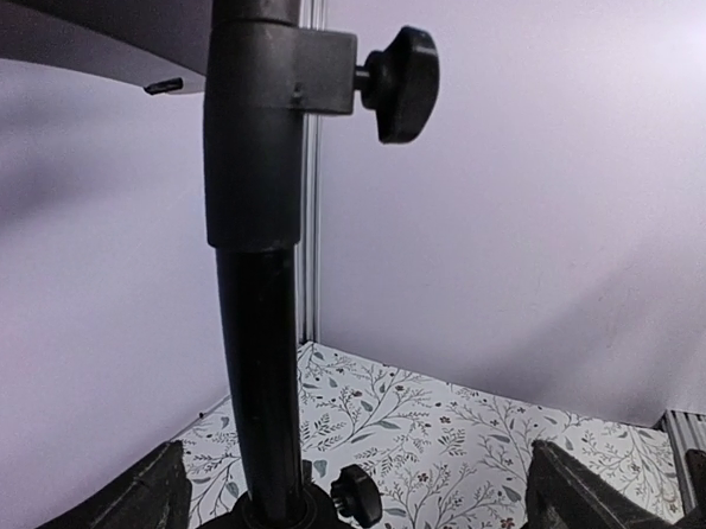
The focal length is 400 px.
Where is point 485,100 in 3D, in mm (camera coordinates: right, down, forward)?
(206, -255, 570)

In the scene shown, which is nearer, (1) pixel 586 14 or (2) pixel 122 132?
(2) pixel 122 132

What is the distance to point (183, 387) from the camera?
1.763ft

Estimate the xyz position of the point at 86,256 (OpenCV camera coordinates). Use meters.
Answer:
(-0.290, -0.009, 0.374)

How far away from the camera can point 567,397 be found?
2.097 feet

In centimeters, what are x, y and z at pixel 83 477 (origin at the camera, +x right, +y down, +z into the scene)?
(-33.7, 26.5, 37.9)

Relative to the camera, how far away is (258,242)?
82mm

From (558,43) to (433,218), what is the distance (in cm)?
35.5

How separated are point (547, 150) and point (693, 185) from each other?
249 mm

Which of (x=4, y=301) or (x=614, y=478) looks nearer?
(x=4, y=301)

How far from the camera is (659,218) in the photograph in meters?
0.499

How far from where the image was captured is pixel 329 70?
7.8 cm

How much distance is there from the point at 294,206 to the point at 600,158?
598mm

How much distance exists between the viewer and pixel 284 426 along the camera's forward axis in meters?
0.102

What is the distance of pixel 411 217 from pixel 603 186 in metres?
0.323

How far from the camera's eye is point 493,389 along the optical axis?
702mm

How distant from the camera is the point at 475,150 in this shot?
1.973 ft

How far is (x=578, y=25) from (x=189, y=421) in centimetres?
84.5

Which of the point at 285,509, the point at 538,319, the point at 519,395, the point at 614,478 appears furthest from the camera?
the point at 519,395

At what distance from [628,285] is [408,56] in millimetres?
642

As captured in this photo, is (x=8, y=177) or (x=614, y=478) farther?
(x=614, y=478)

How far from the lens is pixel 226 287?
0.288 ft

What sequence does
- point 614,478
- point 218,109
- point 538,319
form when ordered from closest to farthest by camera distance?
point 218,109
point 614,478
point 538,319
